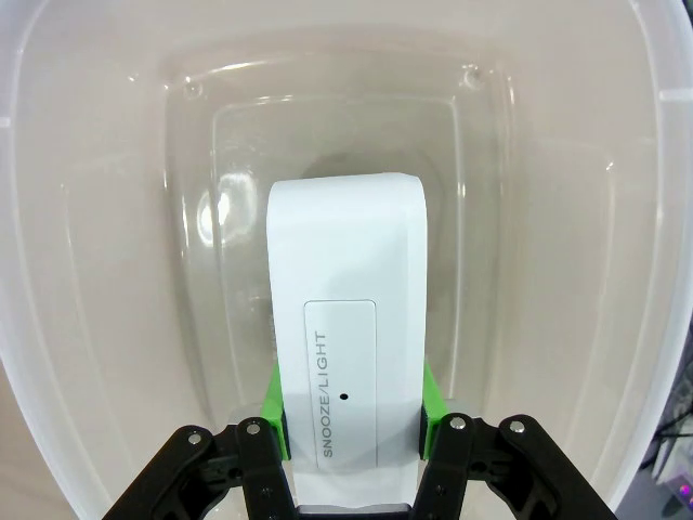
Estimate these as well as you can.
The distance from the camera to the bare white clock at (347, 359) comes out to 11.1 centimetres.
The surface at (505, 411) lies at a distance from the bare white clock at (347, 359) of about 14.1 centimetres.
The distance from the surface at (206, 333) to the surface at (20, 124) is 14.1 centimetres.
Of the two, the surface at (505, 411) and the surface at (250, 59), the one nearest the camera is the surface at (250, 59).
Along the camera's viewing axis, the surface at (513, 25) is 12.7 centimetres out.
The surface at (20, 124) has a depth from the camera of 8.2 centimetres.
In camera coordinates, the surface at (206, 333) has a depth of 19.8 centimetres.
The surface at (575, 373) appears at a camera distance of 14.6 centimetres.
